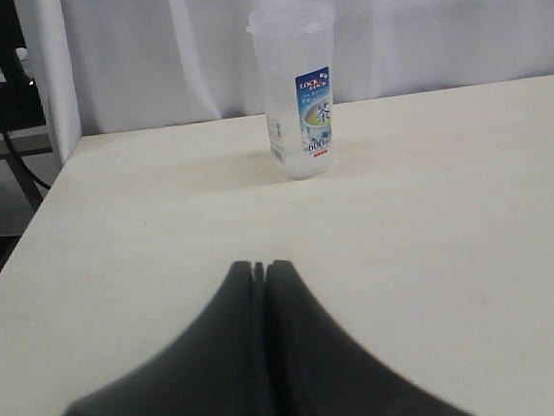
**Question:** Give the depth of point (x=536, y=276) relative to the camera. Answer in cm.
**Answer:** 37.4 centimeters

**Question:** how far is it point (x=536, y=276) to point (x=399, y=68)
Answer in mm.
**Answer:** 379 millimeters

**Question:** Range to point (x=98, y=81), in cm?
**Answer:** 62.7 centimeters

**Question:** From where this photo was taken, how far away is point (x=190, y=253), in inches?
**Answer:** 17.3 inches

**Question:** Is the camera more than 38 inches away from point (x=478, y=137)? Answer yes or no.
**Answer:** no

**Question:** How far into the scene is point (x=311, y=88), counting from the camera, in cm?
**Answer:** 46.5 centimeters

